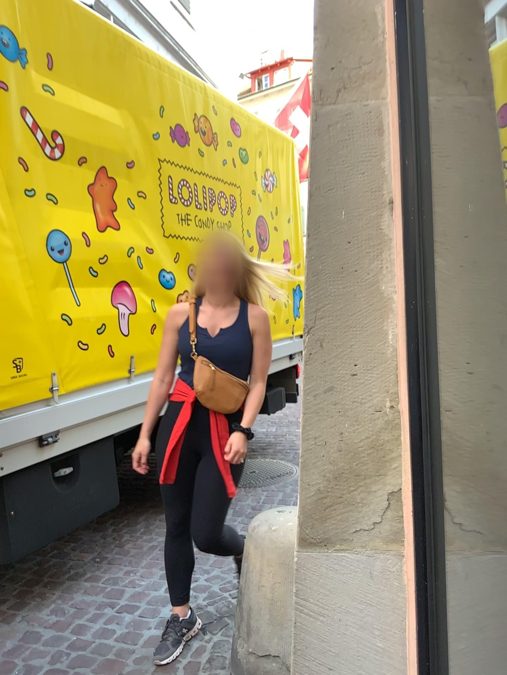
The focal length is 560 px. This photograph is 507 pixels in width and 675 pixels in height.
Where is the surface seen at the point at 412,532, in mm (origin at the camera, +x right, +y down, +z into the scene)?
(289, 362, 1035)

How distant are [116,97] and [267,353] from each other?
164 centimetres

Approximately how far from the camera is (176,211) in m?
3.36

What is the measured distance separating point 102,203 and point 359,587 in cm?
223

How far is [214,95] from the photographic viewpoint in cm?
389

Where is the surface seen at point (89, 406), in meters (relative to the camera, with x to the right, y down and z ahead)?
(-0.77, 0.33, 2.65)

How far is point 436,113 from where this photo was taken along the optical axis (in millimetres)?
1099

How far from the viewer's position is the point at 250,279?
2.16 metres

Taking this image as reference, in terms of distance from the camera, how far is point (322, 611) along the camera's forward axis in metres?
1.13

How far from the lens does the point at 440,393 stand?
3.48ft

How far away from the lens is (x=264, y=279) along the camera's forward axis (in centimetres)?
220

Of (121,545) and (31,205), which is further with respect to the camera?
(121,545)

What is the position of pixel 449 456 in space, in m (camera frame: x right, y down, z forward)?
(0.37, 0.23, 1.07)

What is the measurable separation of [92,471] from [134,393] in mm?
488

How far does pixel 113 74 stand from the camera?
9.36 feet

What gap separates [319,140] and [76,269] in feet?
5.57

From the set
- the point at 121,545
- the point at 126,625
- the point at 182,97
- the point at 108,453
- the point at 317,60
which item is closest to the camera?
the point at 317,60

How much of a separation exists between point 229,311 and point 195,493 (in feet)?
2.28

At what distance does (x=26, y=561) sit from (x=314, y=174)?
2601mm

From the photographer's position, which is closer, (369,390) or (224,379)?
(369,390)

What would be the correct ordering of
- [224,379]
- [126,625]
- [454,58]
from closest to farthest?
[454,58], [224,379], [126,625]

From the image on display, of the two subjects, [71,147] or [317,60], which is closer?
[317,60]

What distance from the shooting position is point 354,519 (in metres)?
1.13
